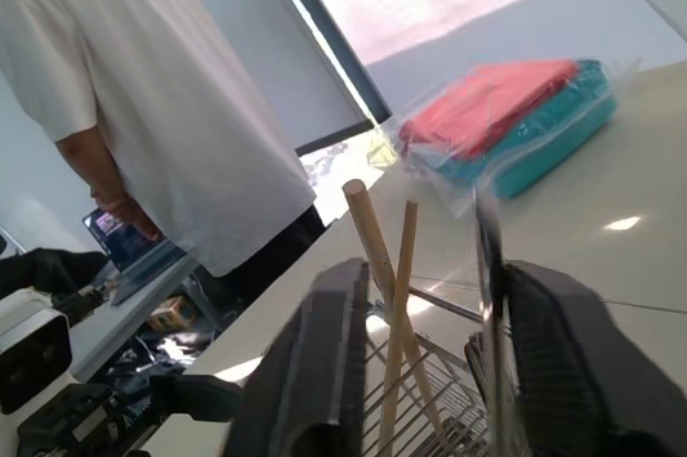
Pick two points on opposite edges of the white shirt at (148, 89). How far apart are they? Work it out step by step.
Real span ≈ 39.6 cm
Edge pixels: (62, 154), (222, 34)
Span in the image = √((222 - 62)² + (154 - 34)²) = 200 px
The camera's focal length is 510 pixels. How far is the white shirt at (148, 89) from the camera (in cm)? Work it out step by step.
Depth = focal length · real span / span in the image = 510 · 39.6 / 200 = 101.0 cm
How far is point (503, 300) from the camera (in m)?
0.09
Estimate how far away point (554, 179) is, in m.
0.56
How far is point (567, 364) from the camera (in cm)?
6.8
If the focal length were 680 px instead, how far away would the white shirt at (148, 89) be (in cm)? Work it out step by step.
Depth = focal length · real span / span in the image = 680 · 39.6 / 200 = 134.6 cm
